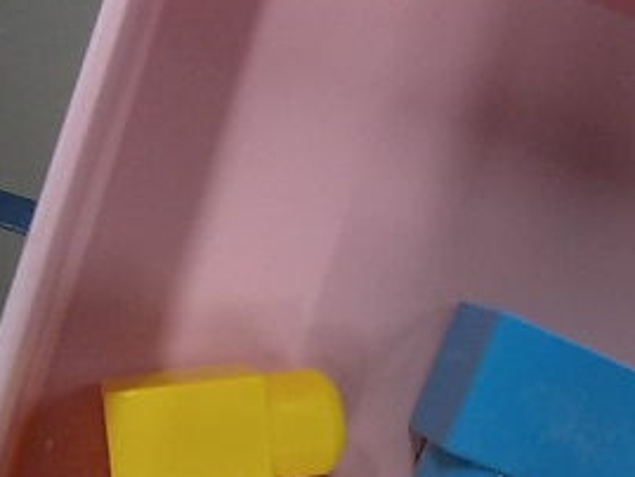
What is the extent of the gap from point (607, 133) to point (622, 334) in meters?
0.06

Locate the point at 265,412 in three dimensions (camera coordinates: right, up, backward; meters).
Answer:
(-0.012, -0.042, -0.263)

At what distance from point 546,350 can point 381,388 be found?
0.163ft

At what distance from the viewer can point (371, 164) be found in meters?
0.30

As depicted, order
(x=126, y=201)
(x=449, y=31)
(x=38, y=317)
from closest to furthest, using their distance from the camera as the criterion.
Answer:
1. (x=38, y=317)
2. (x=126, y=201)
3. (x=449, y=31)

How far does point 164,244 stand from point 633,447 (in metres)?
0.13

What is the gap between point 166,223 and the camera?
0.946 ft

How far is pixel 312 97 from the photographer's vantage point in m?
0.30

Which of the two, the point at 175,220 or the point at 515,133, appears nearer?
the point at 175,220

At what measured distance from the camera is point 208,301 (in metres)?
0.29

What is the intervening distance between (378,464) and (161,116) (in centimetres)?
11.1

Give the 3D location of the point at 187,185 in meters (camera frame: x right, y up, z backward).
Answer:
(-0.034, 0.014, -0.290)

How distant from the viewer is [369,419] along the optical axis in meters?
0.30

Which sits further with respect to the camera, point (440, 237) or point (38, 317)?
point (440, 237)

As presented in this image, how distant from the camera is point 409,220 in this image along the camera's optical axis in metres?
0.30

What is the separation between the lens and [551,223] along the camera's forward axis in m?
0.31

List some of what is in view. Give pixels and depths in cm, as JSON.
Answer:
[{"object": "blue brick", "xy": [612, 461], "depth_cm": 27.9}]

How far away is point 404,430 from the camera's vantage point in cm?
30.3
